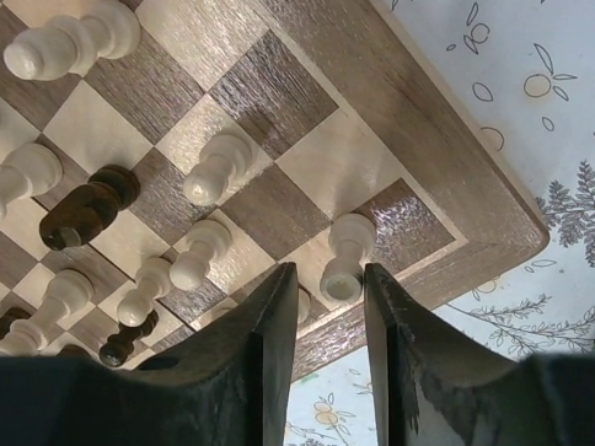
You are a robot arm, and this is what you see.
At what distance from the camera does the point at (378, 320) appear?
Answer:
~10.7 cm.
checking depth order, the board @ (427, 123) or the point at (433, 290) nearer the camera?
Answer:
The board @ (427, 123).
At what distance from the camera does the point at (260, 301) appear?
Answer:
~11.1 cm.
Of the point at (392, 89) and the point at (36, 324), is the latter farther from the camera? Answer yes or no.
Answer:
Yes.
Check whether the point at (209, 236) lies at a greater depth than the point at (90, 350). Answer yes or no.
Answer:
No.
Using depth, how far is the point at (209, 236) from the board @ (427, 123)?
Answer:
~8.6 cm.
